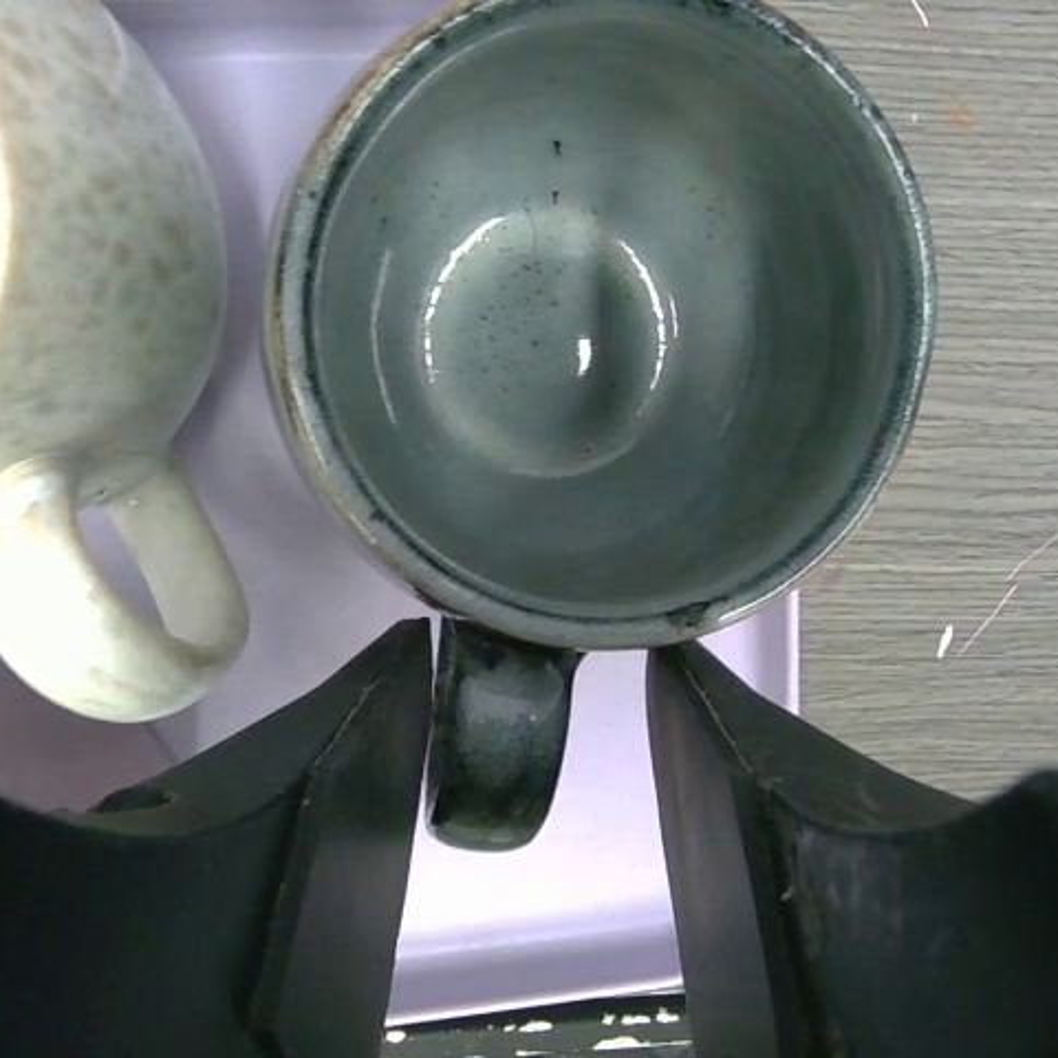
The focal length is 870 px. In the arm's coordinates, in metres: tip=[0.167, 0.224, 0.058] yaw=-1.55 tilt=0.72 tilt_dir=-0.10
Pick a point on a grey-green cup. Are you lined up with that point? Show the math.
Grey-green cup: pixel (602, 263)
Where the gripper would land if it went straight down: (537, 642)
Error right in the image ≈ 0.011 m
Error up in the image ≈ 0.063 m
Image right, in the arm's axes = (cos(yaw), sin(yaw)) = (cos(-1.55), sin(-1.55)) = (0.021, -1.000)
Image up, in the arm's axes = (-sin(yaw), cos(yaw)) = (1.000, 0.021)
Move = error right × image right + error up × image up = 0.011 × (0.021, -1.000) + 0.063 × (1.000, 0.021) = (0.063, -0.010) m
Target = tip + move = (0.167, 0.224) + (0.063, -0.010) = (0.230, 0.214) m
Length of the move = √(0.063² + (-0.010)²) = 0.064 m
Lined up (within 0.02 m)? 0.064 ≥ 0.02, so no
